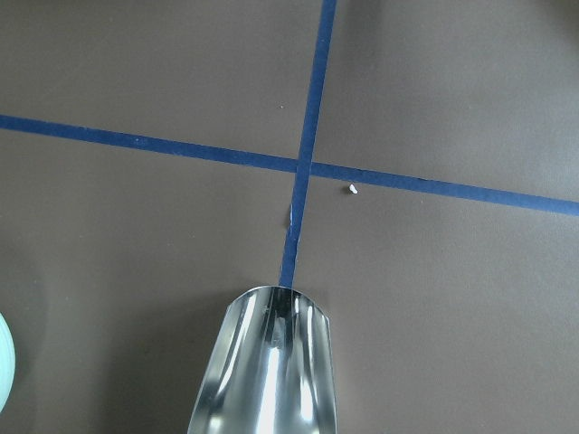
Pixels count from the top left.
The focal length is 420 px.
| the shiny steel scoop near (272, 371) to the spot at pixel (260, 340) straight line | 2.2 cm |
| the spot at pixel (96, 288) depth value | 30.9 cm |
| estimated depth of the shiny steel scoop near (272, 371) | 28.3 cm |
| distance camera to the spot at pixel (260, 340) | 28.8 cm |
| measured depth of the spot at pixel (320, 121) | 31.4 cm |
